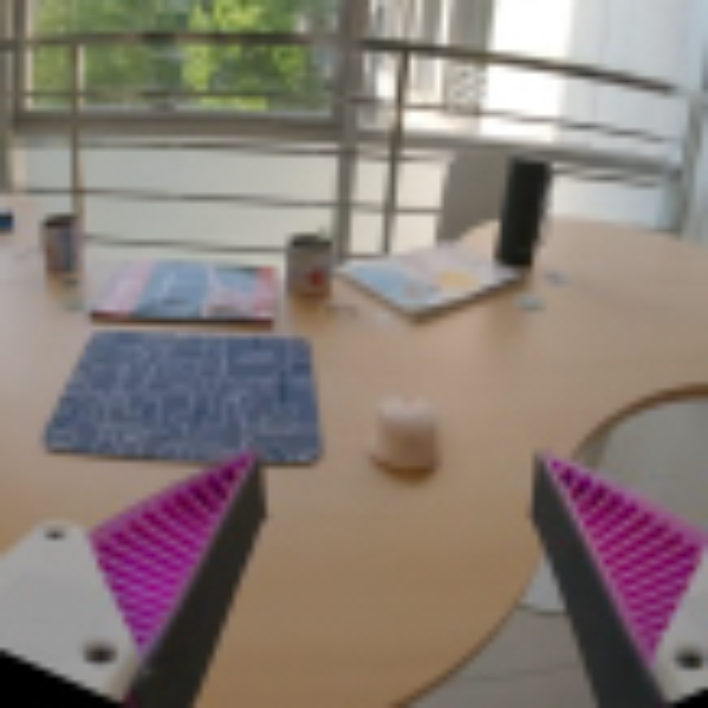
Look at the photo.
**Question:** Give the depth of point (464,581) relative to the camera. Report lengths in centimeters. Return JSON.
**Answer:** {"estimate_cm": 44.7}

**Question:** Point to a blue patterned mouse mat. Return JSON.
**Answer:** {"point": [185, 392]}

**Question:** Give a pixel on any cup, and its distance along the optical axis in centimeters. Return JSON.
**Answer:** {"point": [308, 263], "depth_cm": 85.4}

